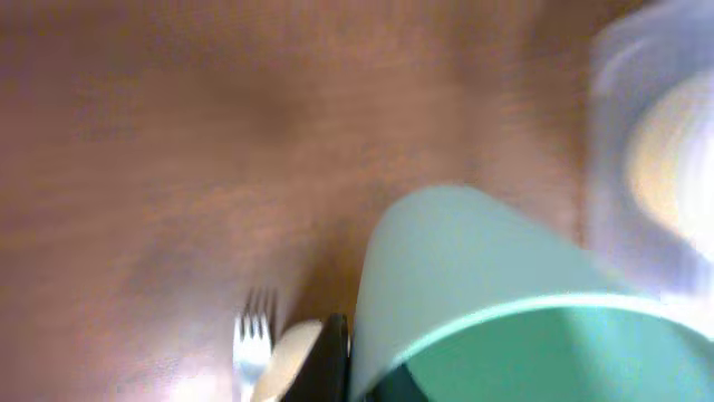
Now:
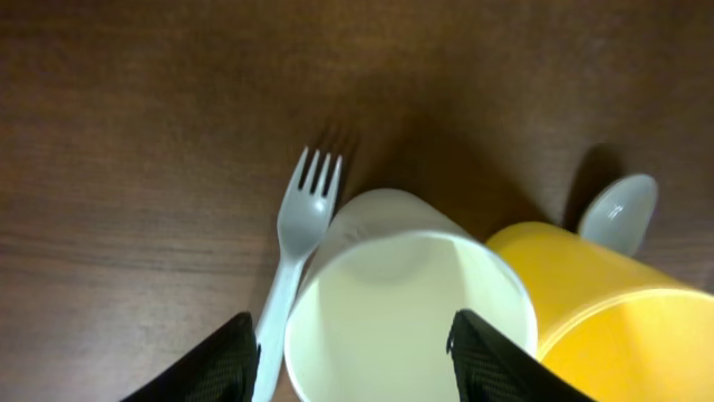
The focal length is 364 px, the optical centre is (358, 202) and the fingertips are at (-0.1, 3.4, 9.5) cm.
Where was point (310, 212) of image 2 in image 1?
[255, 355]
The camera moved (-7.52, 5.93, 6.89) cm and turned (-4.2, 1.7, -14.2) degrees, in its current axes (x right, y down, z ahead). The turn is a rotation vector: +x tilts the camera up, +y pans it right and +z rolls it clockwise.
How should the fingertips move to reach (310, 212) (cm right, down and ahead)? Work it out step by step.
Same point in image 1: (255, 355)
Lens distortion: small
Corrected for the turn = (255, 355) rotated by (4.2, -1.7, 14.2) degrees = (215, 296)
Shift in x = 215 - 310 = -95 px
Pixels from centre = 215 - 358 = -143 px
Depth = (focal length * move right - pixels from centre * move ahead) / shift = (364 * (-7.52) - (-143) * 6.89) / (-95) = (-2737.28 - (-985.27)) / (-95) = -1752.01 / (-95) = 18.4 cm
Right of the camera = (x - centre x) * depth / focal length = (310 - 358) * 18.4 / 364 = -2.4 cm
Down from the camera = (y - centre y) * depth / focal length = (212 - 202) * 18.4 / 364 = 0.5 cm
From the fingertips = (right, down, depth) - fingertips = (-2.4, 0.5, 18.4) - (-0.1, 3.4, 9.5) = (-2.3, -2.9, 8.9) cm
If I closed now, would that point be between the fingertips? no
